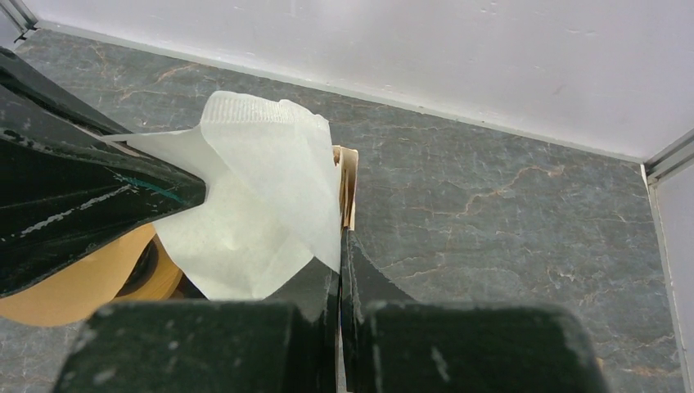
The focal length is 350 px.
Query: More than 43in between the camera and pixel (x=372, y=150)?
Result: No
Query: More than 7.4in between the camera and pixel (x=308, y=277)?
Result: No
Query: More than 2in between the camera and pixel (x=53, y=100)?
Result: Yes
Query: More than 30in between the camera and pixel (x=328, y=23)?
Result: No
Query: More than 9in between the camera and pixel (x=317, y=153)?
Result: No
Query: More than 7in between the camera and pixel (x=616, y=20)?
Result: Yes
